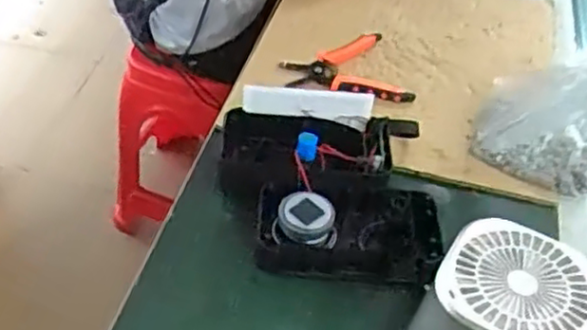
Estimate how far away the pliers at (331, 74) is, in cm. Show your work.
Opposite edges: (289, 82), (414, 100)
Physical size parallel to the image plane ≈ 16.0 cm
Size in the image = sqrt((414 - 289)^2 + (100 - 82)^2) = 126 px
Focal length ≈ 710 px
Depth = focal length * physical size / size in the image = 710 * 16.0 / 126 = 90.2 cm
